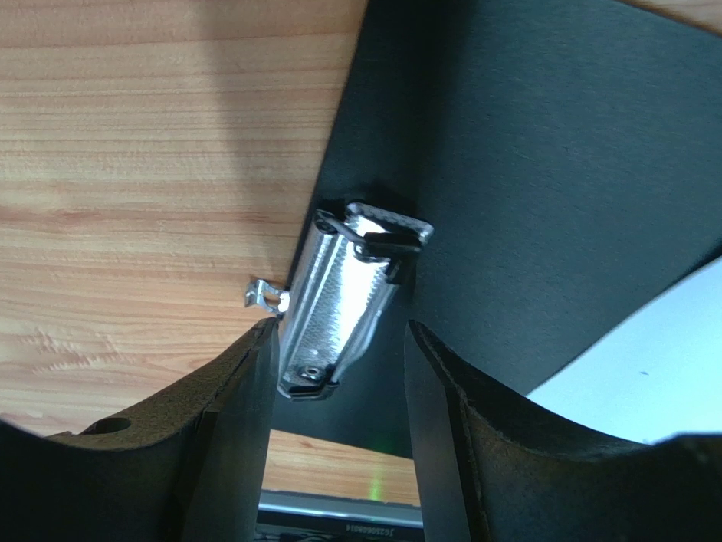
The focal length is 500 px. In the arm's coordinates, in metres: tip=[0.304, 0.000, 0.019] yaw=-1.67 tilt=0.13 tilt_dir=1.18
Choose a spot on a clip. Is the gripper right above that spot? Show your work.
Clip: pixel (341, 300)
Going straight down, the gripper lands at: (344, 316)
Error right in the image: about -0.001 m
Error up in the image: about 0.008 m
Image right, in the arm's axes = (cos(yaw), sin(yaw)) = (cos(-1.67), sin(-1.67)) = (-0.099, -0.995)
Image up, in the arm's axes = (-sin(yaw), cos(yaw)) = (0.995, -0.099)
Move = error right * image right + error up * image up = -0.001 * (-0.099, -0.995) + 0.008 * (0.995, -0.099) = (0.008, 0.000) m
Target = tip + move = (0.304, 0.000) + (0.008, 0.000) = (0.312, 0.000) m
Distance to move = sqrt(0.008^2 + 0.000^2) = 0.008 m
Lined up (within 0.02 m)? 0.008 < 0.02, so yes
